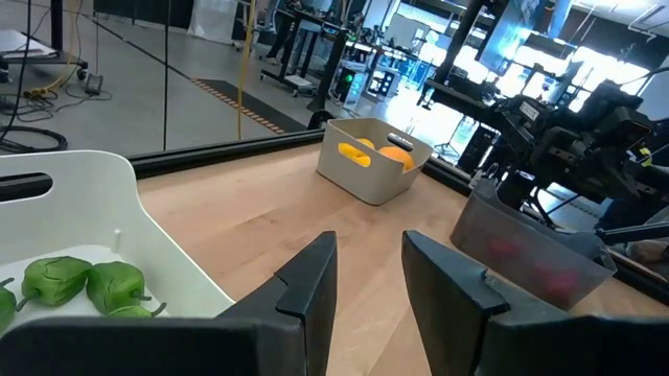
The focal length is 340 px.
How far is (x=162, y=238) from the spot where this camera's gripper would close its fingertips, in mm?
176

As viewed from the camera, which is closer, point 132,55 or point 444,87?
point 444,87

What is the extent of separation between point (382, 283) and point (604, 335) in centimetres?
33.6

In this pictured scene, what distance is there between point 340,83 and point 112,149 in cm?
300.3

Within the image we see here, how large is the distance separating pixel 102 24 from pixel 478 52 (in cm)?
420.7

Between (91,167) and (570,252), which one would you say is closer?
(91,167)

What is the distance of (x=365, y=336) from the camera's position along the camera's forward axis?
0.290 meters

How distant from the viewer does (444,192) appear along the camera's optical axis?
683 millimetres

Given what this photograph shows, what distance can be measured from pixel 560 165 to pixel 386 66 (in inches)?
160.85

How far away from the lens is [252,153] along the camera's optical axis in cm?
51.3

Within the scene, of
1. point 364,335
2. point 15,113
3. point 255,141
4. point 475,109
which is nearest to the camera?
point 364,335

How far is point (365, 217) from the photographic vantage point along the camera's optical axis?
1.552 feet

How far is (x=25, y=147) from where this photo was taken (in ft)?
5.276

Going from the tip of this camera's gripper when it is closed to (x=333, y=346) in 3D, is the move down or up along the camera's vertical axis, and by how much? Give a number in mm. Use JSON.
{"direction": "down", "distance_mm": 104}

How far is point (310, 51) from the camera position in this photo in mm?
4428

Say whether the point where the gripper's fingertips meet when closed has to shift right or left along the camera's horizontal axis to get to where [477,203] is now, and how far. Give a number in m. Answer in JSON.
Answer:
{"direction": "right", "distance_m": 0.180}

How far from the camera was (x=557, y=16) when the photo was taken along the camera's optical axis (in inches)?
146.64

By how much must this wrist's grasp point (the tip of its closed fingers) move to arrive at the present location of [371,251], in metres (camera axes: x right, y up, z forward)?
(0.031, -0.052, 0.299)

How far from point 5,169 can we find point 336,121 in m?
0.412

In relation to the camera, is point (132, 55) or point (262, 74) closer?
point (132, 55)

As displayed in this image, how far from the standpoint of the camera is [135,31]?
404.4cm

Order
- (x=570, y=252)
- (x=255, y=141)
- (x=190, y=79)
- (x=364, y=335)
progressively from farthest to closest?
1. (x=190, y=79)
2. (x=255, y=141)
3. (x=570, y=252)
4. (x=364, y=335)

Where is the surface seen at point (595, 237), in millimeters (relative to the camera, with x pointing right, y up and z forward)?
(393, -69, 510)

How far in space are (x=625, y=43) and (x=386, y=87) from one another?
8.430 ft

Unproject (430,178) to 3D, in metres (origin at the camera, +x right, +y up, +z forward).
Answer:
(0.200, 0.030, 0.731)

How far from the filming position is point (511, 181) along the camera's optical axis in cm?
62.5

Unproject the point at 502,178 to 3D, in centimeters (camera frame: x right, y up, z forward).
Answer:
(32.9, 2.8, 67.2)
